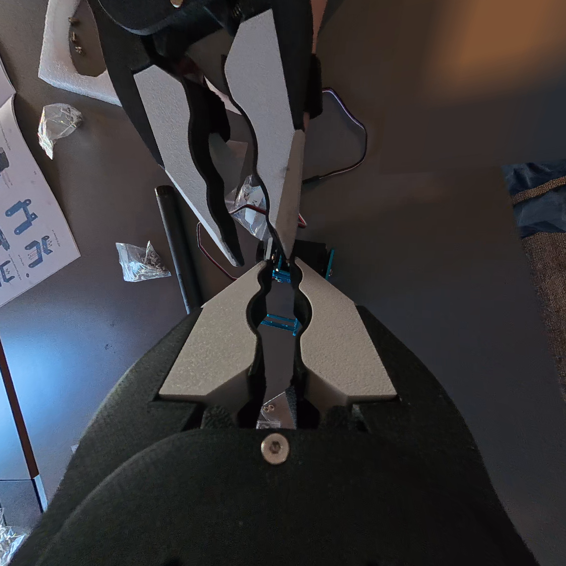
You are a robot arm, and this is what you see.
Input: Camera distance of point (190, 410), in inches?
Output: 2.4 in.
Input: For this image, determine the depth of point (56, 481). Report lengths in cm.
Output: 31.7 cm.
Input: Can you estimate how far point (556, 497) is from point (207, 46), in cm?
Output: 35.1 cm.
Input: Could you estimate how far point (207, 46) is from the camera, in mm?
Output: 115 mm.
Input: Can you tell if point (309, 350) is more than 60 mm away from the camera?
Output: Yes.
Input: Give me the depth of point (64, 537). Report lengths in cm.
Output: 4.0 cm.
